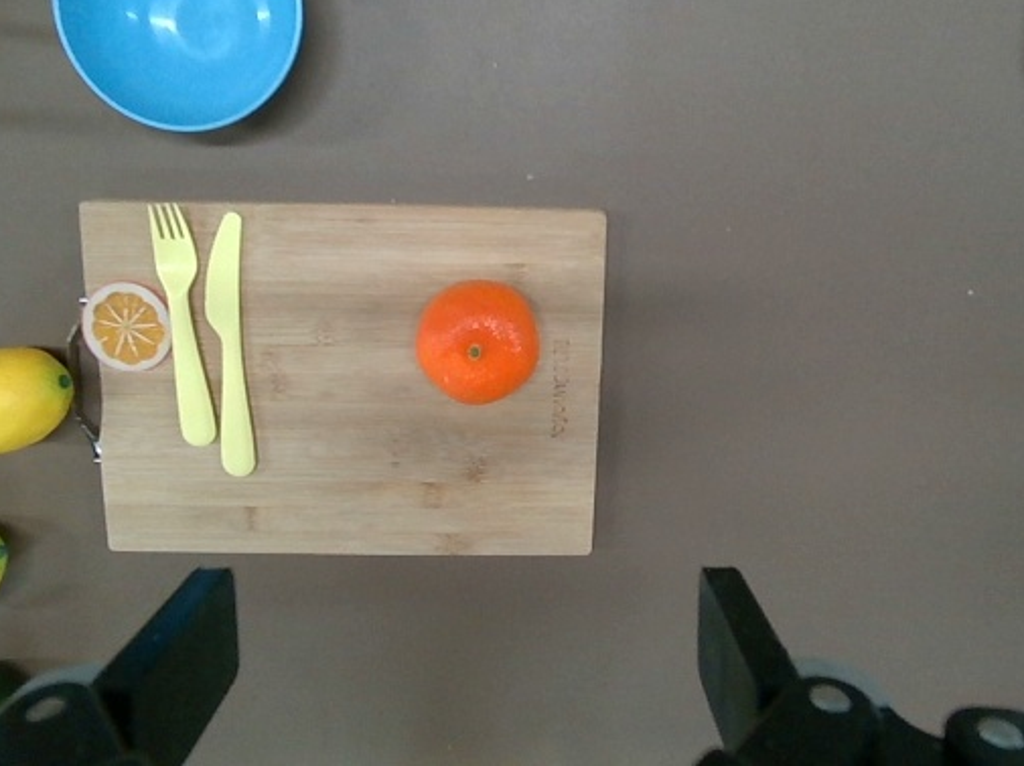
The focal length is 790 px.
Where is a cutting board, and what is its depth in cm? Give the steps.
Pixel: (376, 463)
Edge pixels: (102, 375), (599, 383)
Apparent size = √((599 - 102)² + (383 - 375)²) = 497 px
Physical size ≈ 32.3 cm
Distance from the camera = focal length · physical size / apparent size = 790 · 32.3 / 497 = 51.3 cm
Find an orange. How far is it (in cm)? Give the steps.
Pixel: (479, 339)
Edge pixels: (477, 280), (477, 404)
Apparent size = 404 - 280 = 124 px
Physical size ≈ 7.3 cm
Distance from the camera = focal length · physical size / apparent size = 790 · 7.3 / 124 = 46.5 cm
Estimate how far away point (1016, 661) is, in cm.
58.3
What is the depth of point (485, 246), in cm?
49.9
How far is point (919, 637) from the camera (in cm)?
57.6
